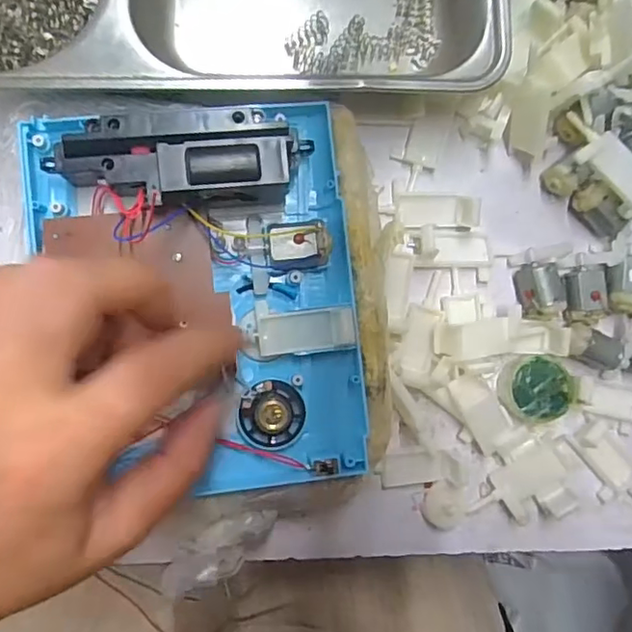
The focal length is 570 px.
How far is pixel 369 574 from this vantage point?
0.365 m

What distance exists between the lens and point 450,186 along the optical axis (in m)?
0.296

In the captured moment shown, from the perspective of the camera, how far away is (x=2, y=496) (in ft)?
0.527

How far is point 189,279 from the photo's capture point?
0.803 ft

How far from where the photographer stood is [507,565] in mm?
659

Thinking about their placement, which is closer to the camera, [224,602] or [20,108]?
[20,108]

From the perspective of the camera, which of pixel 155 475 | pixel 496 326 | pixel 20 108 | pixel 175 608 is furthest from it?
pixel 175 608

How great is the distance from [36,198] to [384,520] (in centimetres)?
22.4

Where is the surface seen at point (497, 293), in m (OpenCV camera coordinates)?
(0.095, -0.012, 0.301)

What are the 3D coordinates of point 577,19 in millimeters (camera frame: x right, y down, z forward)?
(127, -144, 277)

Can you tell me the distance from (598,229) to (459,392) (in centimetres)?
11.2

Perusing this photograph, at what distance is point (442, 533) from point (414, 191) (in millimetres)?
175

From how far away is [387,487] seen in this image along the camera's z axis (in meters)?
0.293

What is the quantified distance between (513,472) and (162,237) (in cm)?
20.7

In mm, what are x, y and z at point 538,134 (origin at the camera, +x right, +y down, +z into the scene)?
(109, -89, 282)

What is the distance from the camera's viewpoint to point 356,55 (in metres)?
0.284

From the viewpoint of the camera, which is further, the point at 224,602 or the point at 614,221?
the point at 224,602

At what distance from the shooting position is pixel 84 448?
0.162 m

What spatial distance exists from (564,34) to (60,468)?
29.0 cm

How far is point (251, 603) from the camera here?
1.163ft

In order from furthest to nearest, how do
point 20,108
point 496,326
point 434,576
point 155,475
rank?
point 434,576
point 496,326
point 20,108
point 155,475

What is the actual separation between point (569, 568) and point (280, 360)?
1.774ft
